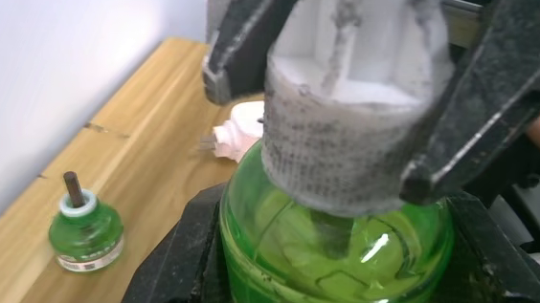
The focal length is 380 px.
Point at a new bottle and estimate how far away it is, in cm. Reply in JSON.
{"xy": [335, 269], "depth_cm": 6.0}
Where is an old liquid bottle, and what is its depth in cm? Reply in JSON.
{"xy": [86, 235], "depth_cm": 24.2}
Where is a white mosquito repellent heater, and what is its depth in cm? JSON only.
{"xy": [239, 130], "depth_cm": 33.5}
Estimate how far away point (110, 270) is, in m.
0.265
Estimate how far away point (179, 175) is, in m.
0.341
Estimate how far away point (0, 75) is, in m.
0.272
